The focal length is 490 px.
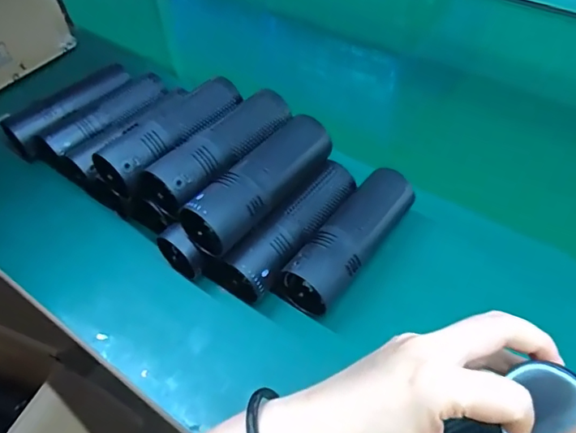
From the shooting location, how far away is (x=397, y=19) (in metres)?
1.973

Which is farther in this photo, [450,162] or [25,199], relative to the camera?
[450,162]

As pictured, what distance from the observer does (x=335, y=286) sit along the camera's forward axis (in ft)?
1.416

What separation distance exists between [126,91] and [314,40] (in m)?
1.702

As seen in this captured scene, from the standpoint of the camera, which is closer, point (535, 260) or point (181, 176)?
point (181, 176)

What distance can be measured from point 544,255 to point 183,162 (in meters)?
1.925

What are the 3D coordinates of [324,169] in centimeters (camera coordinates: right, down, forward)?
(3.8, -4.8, 49.9)

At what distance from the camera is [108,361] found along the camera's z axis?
0.435m

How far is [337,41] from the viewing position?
2121 millimetres

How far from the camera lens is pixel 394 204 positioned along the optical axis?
48.4 cm

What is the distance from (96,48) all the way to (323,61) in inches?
62.09

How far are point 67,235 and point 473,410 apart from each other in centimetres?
49.5

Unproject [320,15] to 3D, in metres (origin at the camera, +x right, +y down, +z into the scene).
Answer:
(0.140, -0.873, 2.130)

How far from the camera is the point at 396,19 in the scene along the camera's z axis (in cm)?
197.5

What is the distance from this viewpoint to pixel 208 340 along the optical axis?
0.439m

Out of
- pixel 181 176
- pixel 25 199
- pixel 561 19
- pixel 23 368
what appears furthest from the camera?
pixel 561 19

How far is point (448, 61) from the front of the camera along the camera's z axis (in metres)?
2.020

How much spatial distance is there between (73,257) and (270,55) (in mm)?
1891

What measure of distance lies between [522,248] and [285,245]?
1799 millimetres

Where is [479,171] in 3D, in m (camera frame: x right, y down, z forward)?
(0.787, -0.184, 2.007)

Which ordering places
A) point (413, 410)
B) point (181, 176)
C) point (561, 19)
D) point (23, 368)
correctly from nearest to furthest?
point (413, 410), point (181, 176), point (23, 368), point (561, 19)

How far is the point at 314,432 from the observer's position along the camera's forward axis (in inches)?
9.31

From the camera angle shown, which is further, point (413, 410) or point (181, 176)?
point (181, 176)
